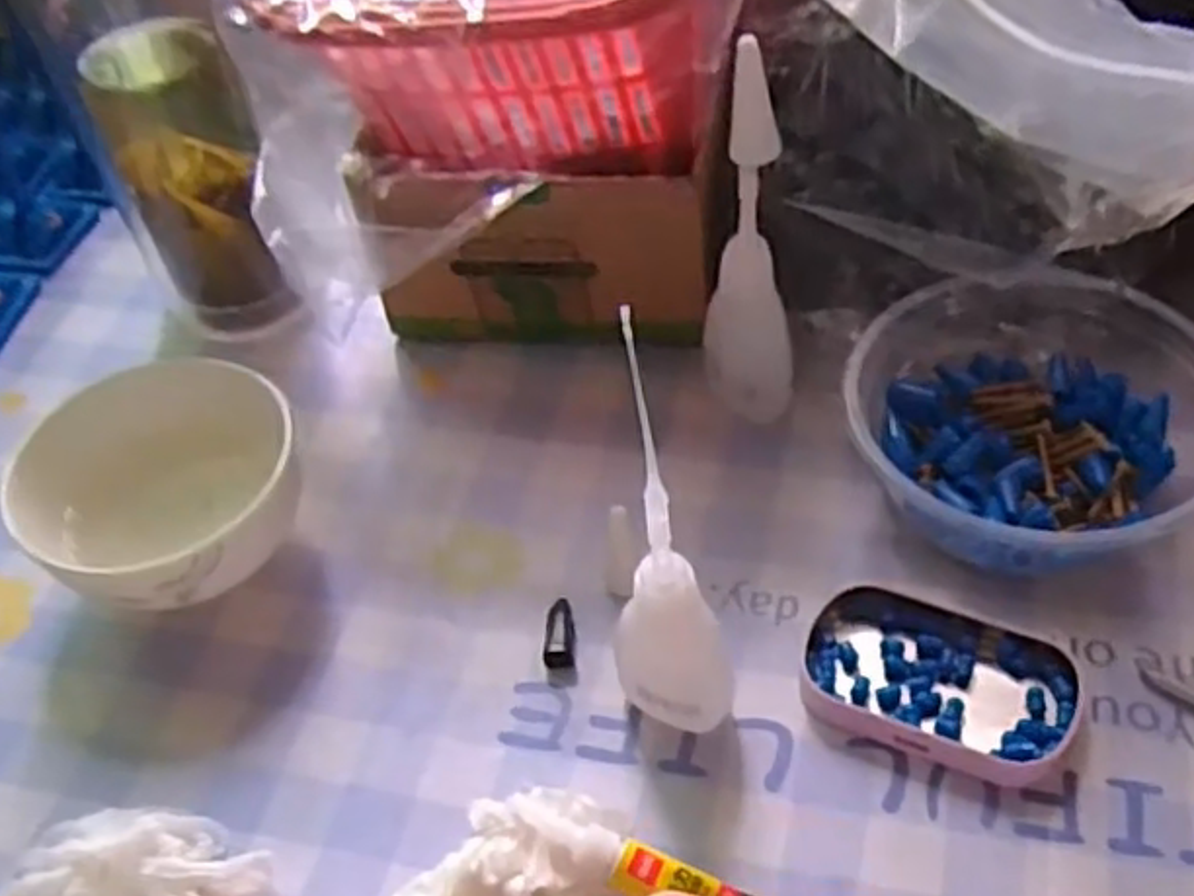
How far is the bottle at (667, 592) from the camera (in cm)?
29.3
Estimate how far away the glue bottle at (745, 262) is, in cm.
36.4
